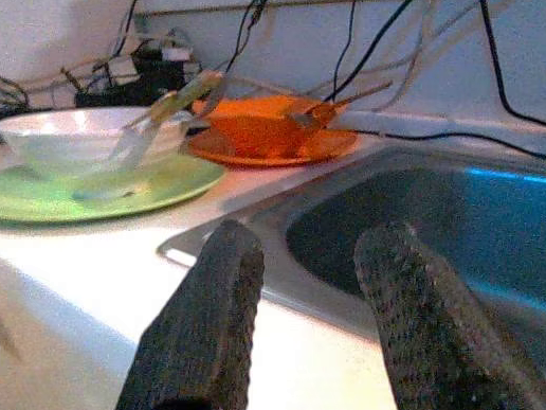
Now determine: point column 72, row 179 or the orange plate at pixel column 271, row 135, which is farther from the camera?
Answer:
The orange plate at pixel column 271, row 135.
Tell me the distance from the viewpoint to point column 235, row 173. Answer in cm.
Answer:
47.7 centimetres.
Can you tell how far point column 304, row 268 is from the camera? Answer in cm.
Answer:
26.2 centimetres.
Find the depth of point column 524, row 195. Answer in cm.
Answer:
47.7 centimetres.
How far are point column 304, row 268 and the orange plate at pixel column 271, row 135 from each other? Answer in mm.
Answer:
270 millimetres.
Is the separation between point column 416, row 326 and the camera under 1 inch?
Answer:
Nope.
